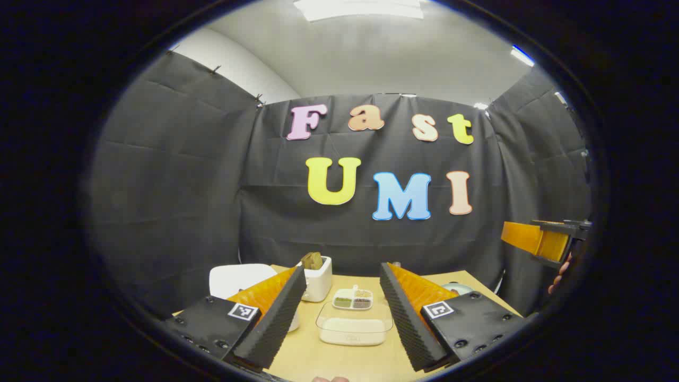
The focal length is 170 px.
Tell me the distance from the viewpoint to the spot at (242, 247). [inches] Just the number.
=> 41.4
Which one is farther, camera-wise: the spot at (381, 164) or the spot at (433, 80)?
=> spot at (433, 80)
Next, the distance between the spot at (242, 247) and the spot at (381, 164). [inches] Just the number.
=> 46.5
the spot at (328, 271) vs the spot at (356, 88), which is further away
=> spot at (356, 88)
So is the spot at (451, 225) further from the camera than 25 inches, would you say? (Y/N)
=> Y
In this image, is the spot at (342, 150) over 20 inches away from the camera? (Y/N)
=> Y
